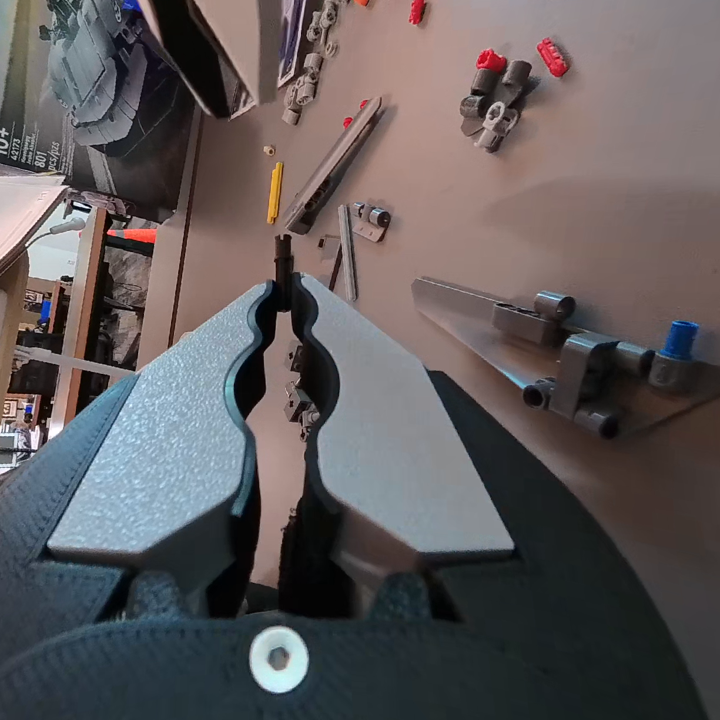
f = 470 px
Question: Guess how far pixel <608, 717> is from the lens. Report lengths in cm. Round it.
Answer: Roughly 5 cm.

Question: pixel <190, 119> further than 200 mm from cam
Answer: Yep.

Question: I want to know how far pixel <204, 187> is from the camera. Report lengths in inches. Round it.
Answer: Roughly 18 in.

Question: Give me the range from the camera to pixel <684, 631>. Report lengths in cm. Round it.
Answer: Roughly 13 cm.

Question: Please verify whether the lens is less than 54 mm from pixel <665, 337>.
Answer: Nope.

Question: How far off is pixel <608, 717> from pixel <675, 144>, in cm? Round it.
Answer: Roughly 14 cm.

